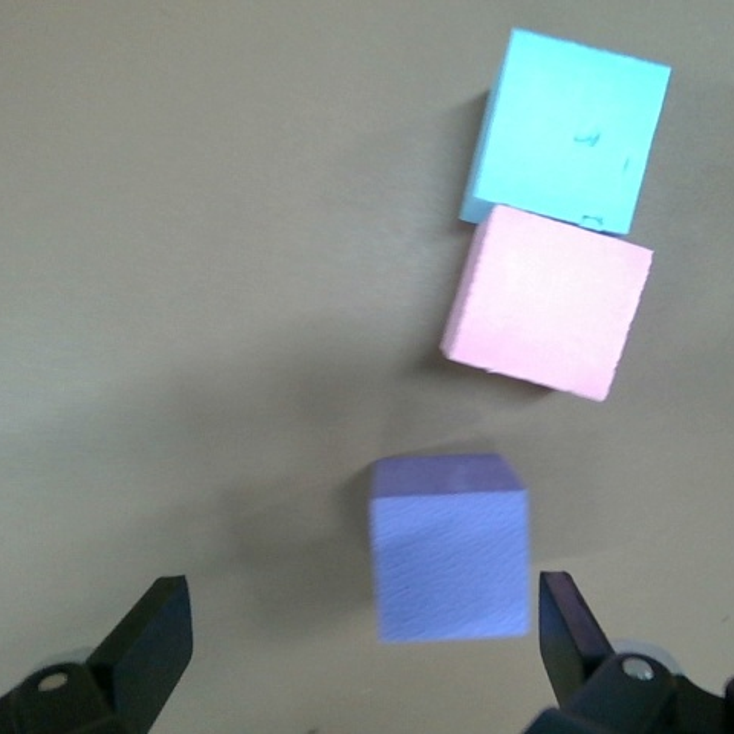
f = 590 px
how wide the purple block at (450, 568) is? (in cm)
About 6.2 centimetres.

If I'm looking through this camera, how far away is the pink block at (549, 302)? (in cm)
About 22.3 centimetres.

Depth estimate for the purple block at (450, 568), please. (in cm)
About 23.1 centimetres.

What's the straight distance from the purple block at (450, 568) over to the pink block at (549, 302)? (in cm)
About 11.0 centimetres.

